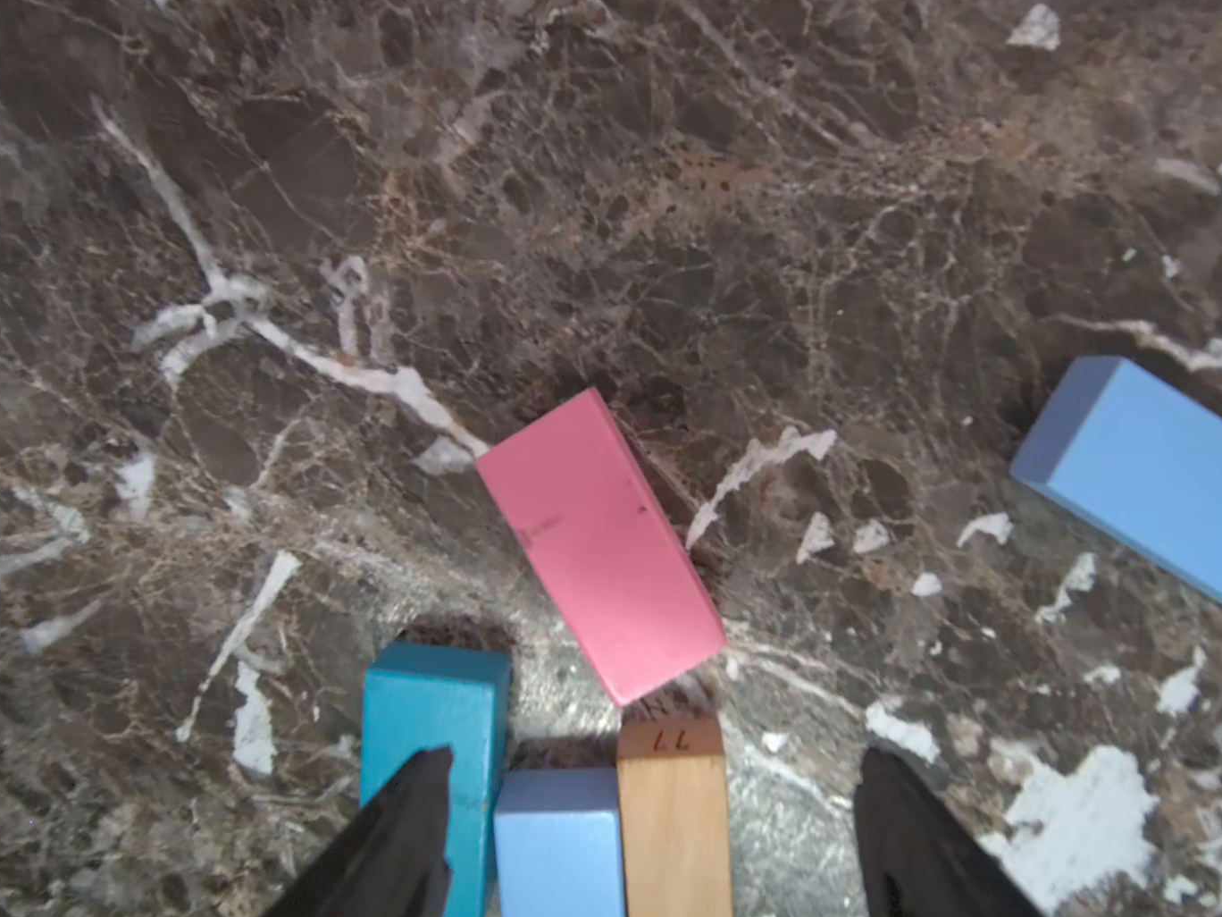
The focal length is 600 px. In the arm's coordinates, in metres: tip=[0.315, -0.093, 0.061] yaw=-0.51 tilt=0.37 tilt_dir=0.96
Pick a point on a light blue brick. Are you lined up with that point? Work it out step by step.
Light blue brick: pixel (556, 867)
Going straight down, the gripper lands at: (647, 673)
Offset right in the picture ≈ -0.022 m
Offset up in the picture ≈ -0.045 m
Picture right, in the arm's axes = (cos(yaw), sin(yaw)) = (cos(-0.51), sin(-0.51)) = (0.873, -0.488)
Picture up, in the arm's axes = (-sin(yaw), cos(yaw)) = (0.488, 0.873)
Move = offset right × picture right + offset up × picture up = -0.022 × (0.873, -0.488) + (-0.045) × (0.488, 0.873) = (-0.041, -0.029) m
Target = tip + move = (0.315, -0.093) + (-0.041, -0.029) = (0.274, -0.122) m
Length of the move = √((-0.041)² + (-0.029)²) = 0.050 m
Lined up (within 0.02 m)? 0.050 ≥ 0.02, so no
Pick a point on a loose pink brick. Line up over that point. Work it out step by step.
Loose pink brick: pixel (598, 546)
Going straight down, the gripper lands at: (647, 673)
Offset right in the picture ≈ -0.010 m
Offset up in the picture ≈ 0.026 m
Picture right, in the arm's axes = (cos(yaw), sin(yaw)) = (cos(-0.51), sin(-0.51)) = (0.873, -0.488)
Picture up, in the arm's axes = (-sin(yaw), cos(yaw)) = (0.488, 0.873)
Move = offset right × picture right + offset up × picture up = -0.010 × (0.873, -0.488) + 0.026 × (0.488, 0.873) = (0.004, 0.028) m
Target = tip + move = (0.315, -0.093) + (0.004, 0.028) = (0.319, -0.065) m
Length of the move = √(0.004² + 0.028²) = 0.028 m
Lined up to begin with (within 0.02 m)? 0.028 ≥ 0.02, so no
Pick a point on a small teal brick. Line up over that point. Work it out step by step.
Small teal brick: pixel (433, 710)
Going straight down, the gripper lands at: (647, 673)
Offset right in the picture ≈ -0.047 m
Offset up in the picture ≈ -0.009 m
Picture right, in the arm's axes = (cos(yaw), sin(yaw)) = (cos(-0.51), sin(-0.51)) = (0.873, -0.488)
Picture up, in the arm's axes = (-sin(yaw), cos(yaw)) = (0.488, 0.873)
Move = offset right × picture right + offset up × picture up = -0.047 × (0.873, -0.488) + (-0.009) × (0.488, 0.873) = (-0.045, 0.015) m
Target = tip + move = (0.315, -0.093) + (-0.045, 0.015) = (0.270, -0.078) m
Length of the move = √((-0.045)² + 0.015²) = 0.047 m
Lined up to begin with (within 0.02 m)? 0.047 ≥ 0.02, so no
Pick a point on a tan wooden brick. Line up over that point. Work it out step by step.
Tan wooden brick: pixel (674, 850)
Going straight down, the gripper lands at: (647, 673)
Offset right in the picture ≈ 0.006 m
Offset up in the picture ≈ -0.040 m
Picture right, in the arm's axes = (cos(yaw), sin(yaw)) = (cos(-0.51), sin(-0.51)) = (0.873, -0.488)
Picture up, in the arm's axes = (-sin(yaw), cos(yaw)) = (0.488, 0.873)
Move = offset right × picture right + offset up × picture up = 0.006 × (0.873, -0.488) + (-0.040) × (0.488, 0.873) = (-0.014, -0.038) m
Target = tip + move = (0.315, -0.093) + (-0.014, -0.038) = (0.301, -0.131) m
Length of the move = √((-0.014)² + (-0.038)²) = 0.040 m
Lined up to begin with (within 0.02 m)? 0.040 ≥ 0.02, so no
